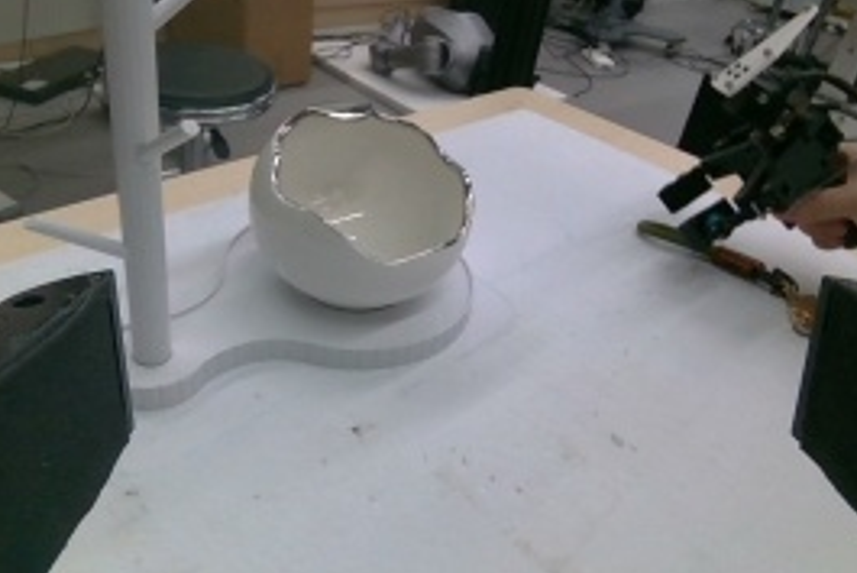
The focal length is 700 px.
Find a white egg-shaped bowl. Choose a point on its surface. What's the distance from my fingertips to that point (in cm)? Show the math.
Where the fingertips would meet: pixel (451, 308), depth: about 11.4 cm
White egg-shaped bowl: pixel (360, 192), depth: about 47.0 cm
Forward = object depth - fingertip depth = 47.0 - 11.4 = 35.6 cm
Right of the fingertips: about -3.1 cm
Down from the fingertips: about -5.4 cm
Straight-line distance = sqrt(forward^2 + right^2 + down^2) = sqrt(35.6^2 + (-3.1)^2 + (-5.4)^2) = 36.1 cm
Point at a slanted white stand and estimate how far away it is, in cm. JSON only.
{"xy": [260, 322], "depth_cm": 41.7}
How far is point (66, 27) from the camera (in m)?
1.938
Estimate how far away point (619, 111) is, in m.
2.791
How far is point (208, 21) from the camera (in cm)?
232.1
